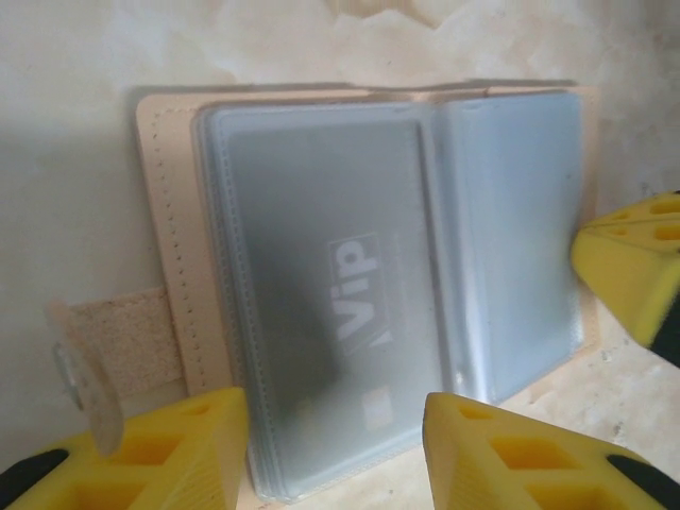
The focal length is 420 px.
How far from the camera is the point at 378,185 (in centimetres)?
10.9

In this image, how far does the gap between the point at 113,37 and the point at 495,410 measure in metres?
0.108

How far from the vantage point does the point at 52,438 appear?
85 millimetres

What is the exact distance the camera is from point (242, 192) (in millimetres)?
94

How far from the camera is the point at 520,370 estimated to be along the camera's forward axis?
0.144m

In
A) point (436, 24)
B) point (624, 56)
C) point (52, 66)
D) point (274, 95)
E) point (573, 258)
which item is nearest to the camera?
point (52, 66)

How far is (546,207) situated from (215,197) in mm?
112

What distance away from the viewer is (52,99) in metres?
0.083

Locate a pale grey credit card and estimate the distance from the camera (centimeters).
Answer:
[340,320], 10.7 centimeters

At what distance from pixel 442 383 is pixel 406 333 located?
0.022 m

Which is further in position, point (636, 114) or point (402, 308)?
point (636, 114)

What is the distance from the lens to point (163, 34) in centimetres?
9.1

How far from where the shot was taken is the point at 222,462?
0.249ft

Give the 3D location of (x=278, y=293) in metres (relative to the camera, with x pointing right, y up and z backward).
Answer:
(-0.013, -0.008, -0.099)

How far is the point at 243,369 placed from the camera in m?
0.097

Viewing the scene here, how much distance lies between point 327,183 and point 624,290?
104mm

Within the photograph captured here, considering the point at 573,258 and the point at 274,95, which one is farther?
the point at 573,258

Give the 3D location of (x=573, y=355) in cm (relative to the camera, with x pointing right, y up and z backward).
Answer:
(9.6, -3.9, -16.5)
